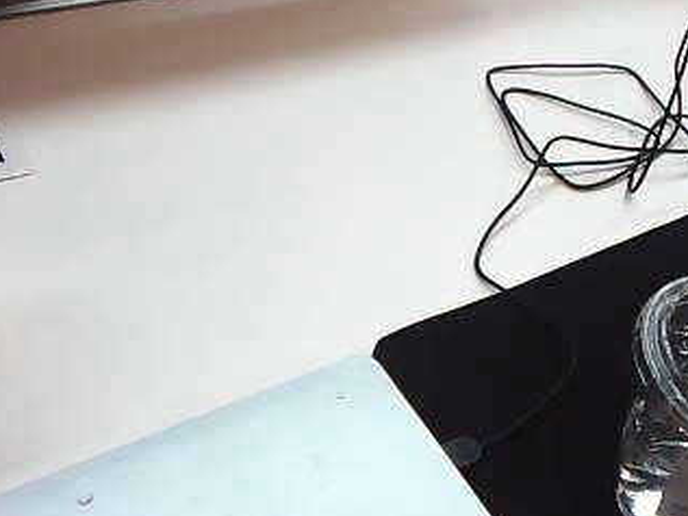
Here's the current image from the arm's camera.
Q: Tell me the distance between the camera and the surface at column 365, row 358. (in inches) Digits only.
A: 18.7
Q: Tell me the distance between the camera and the surface at column 348, row 230. (in inches) Digits only.
A: 22.3
Q: Tell me the distance between the camera and the surface at column 172, row 98. (in inches) Digits only.
A: 25.3
Q: Tell me the distance between the camera and the surface at column 400, row 42. (in inches) Digits only.
A: 28.1
Q: Tell me the distance between the camera and the surface at column 72, row 50. (in inches) Digits only.
A: 26.3
Q: Tell me the distance between the camera and the surface at column 680, row 259. (in inches) Digits only.
A: 22.2
Q: Where along the depth axis is the surface at column 571, row 105, counting from the camera? (in inches) Digits only.
A: 26.6
